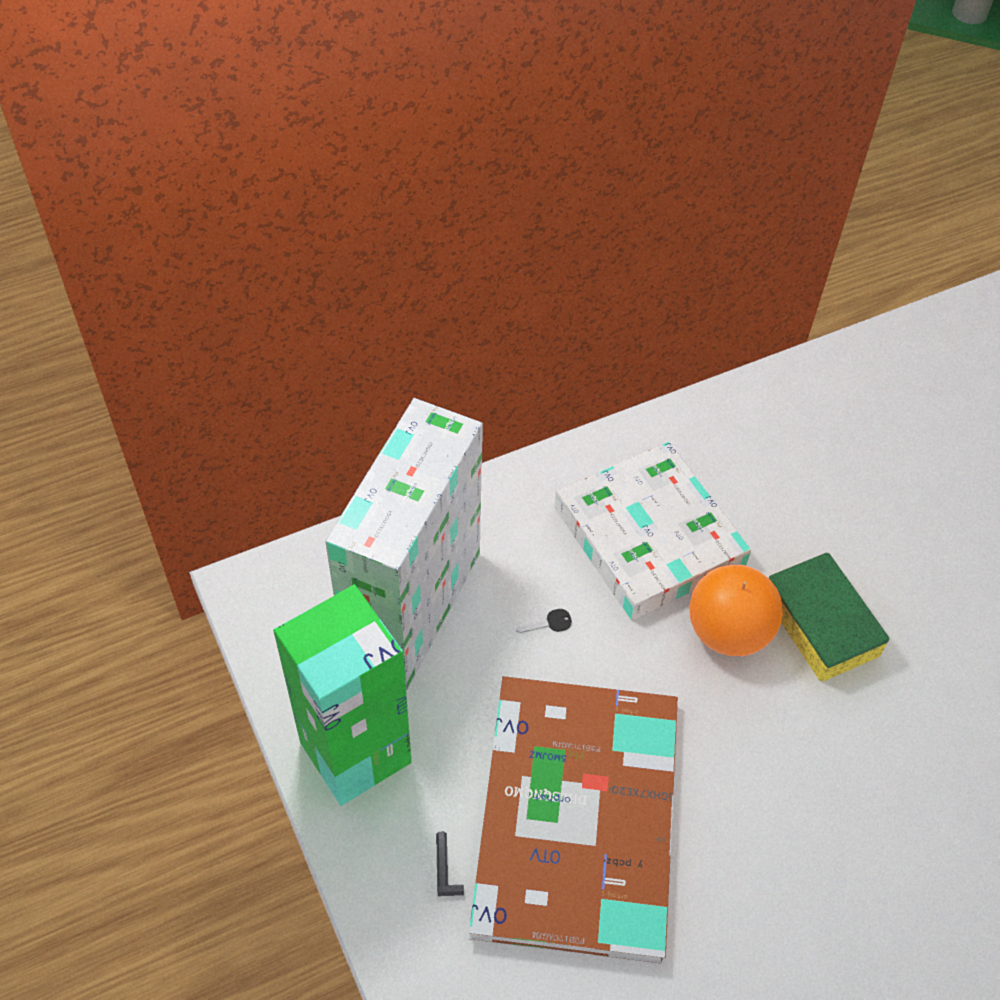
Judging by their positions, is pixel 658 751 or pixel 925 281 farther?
pixel 925 281

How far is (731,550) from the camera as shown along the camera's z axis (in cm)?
123.2

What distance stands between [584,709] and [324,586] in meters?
0.270

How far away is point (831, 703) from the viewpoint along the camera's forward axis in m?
1.178

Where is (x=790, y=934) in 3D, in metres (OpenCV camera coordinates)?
(0.231, 0.346, 1.061)

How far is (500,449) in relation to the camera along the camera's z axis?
6.408ft

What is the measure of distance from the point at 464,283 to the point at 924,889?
889 millimetres

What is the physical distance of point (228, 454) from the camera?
1.682 meters

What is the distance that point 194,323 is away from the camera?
1.480 m

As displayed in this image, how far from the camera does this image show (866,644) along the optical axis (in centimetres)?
117.5

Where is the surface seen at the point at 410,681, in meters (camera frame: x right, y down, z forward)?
(-0.079, 0.160, 1.175)

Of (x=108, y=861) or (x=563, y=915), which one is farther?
(x=108, y=861)

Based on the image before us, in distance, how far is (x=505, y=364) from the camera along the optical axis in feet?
5.898

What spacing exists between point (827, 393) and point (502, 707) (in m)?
0.501

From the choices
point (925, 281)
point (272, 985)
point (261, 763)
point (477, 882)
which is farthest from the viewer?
point (925, 281)

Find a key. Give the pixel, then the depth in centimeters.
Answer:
(551,621), 121.5 centimeters

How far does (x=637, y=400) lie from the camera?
6.621 feet

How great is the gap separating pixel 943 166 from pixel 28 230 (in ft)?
5.547
